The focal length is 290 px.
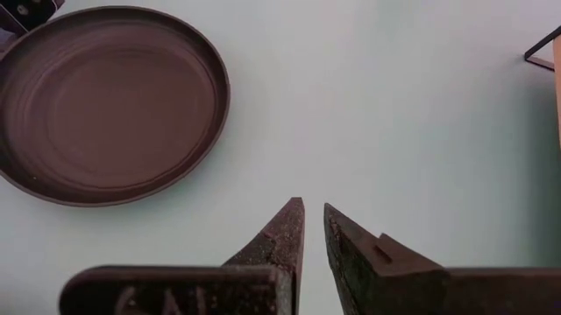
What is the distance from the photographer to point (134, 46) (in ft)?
0.92

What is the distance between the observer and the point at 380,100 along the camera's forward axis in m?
0.30

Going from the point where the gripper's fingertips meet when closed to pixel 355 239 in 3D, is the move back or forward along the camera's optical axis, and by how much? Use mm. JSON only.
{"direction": "back", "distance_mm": 37}

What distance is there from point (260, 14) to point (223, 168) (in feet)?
0.60

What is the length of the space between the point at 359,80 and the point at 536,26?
26.8 cm

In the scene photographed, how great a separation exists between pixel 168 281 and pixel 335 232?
5.9 centimetres

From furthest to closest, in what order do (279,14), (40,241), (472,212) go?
(279,14), (472,212), (40,241)

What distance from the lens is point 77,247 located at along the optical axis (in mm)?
216

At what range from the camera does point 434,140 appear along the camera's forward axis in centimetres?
28.9

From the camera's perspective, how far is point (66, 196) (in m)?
0.22

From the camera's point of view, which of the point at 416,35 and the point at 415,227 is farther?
the point at 416,35

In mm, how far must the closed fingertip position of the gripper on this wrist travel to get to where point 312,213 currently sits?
142

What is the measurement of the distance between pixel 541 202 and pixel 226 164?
0.31 meters

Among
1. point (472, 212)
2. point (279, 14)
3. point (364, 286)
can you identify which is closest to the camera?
point (364, 286)

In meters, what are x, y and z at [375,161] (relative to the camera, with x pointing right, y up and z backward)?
(0.090, -0.002, -0.273)

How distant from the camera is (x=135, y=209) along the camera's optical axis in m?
0.23

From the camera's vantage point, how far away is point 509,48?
347mm

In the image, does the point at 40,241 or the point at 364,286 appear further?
the point at 40,241

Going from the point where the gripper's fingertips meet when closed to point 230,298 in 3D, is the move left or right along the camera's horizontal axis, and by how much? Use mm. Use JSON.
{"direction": "left", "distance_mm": 17}

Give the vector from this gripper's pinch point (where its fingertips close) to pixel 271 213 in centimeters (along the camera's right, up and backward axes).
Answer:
(-1.9, -2.8, -13.4)

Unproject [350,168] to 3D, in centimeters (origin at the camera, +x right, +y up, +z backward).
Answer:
(6.4, -0.9, -26.7)

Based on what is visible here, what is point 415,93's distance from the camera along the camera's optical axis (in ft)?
1.00

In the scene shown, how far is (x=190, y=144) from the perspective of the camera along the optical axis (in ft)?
0.83

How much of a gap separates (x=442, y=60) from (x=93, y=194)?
37.9 cm

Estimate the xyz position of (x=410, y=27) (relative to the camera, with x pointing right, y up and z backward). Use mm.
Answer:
(154, 157, -338)

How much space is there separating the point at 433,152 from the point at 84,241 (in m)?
0.32

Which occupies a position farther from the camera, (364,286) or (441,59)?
(441,59)
